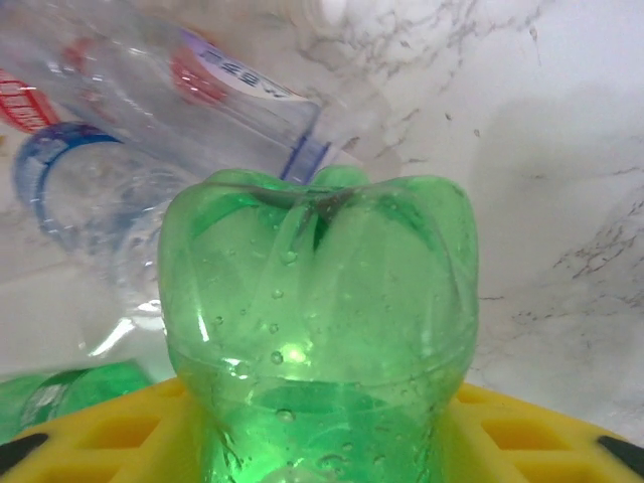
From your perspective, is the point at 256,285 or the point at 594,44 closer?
the point at 256,285

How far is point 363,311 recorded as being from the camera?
0.233 feet

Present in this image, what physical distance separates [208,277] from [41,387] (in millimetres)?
205

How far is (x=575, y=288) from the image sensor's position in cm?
15.9

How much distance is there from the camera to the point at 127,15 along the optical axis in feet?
0.51

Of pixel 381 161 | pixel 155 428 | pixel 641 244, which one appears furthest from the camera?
pixel 381 161

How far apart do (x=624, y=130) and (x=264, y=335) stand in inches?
6.42

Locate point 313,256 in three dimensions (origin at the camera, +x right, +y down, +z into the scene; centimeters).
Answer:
(-0.1, 0.2, 7.1)

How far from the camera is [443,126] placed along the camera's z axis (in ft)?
0.58

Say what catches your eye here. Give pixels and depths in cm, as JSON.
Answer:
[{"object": "green bottle", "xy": [317, 303], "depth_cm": 7.0}]

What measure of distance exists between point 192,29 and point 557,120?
0.659 ft

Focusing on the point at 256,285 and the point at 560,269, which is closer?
the point at 256,285

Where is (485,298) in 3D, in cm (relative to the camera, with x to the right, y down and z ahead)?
(7.1, 2.3, 17.2)

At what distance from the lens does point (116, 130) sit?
168 mm

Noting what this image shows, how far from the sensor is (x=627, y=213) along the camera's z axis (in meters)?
0.15

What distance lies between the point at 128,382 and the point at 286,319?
0.19m

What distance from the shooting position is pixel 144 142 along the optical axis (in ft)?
0.53

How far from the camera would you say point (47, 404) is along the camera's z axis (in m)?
0.20
